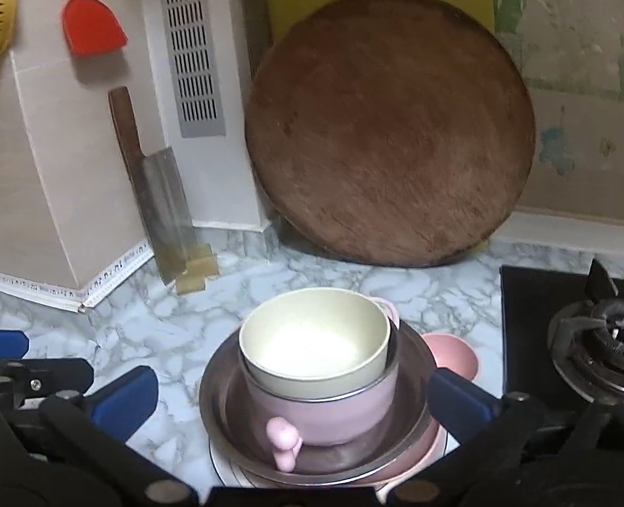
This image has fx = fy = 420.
- Depth to the point at [316, 69], please. (Unit: millimeters) Leave out the unit.
= 483
- Is the point at [397, 201] at less than 1000 millimetres from the camera? Answer yes or no.
= yes
- Distance between the point at [557, 192] and the point at [316, 69] please
(Unit: millimeters) Leave out the unit.
= 415
- Report the depth value at the point at [576, 275]. (Unit: millimeters) Leave out the unit.
= 536
- quick q: the point at [557, 192] farther from cam than the point at [547, 441]? Answer yes or no.
= yes
- Estimate the true distance between the point at [547, 441] and the point at [576, 275]. (Unit: millimeters) Leave out the unit.
= 574
- Estimate depth: the point at [438, 46]. (Unit: millimeters) Leave out the unit.
= 427
